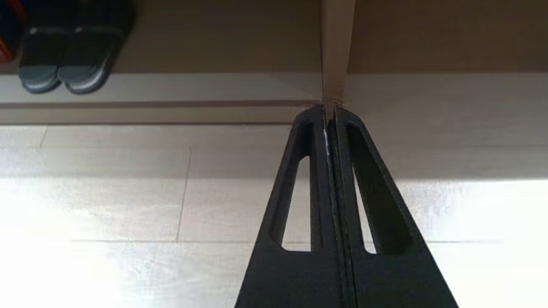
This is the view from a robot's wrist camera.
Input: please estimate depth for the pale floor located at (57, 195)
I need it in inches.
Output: Its depth is about 33.2 in.
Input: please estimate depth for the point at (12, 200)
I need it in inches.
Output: Its depth is about 33.2 in.
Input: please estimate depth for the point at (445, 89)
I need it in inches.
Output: Its depth is about 36.5 in.
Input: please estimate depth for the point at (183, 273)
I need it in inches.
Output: Its depth is about 29.7 in.
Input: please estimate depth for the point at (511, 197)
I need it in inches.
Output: Its depth is about 31.1 in.
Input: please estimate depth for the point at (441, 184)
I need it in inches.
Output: Its depth is about 32.0 in.
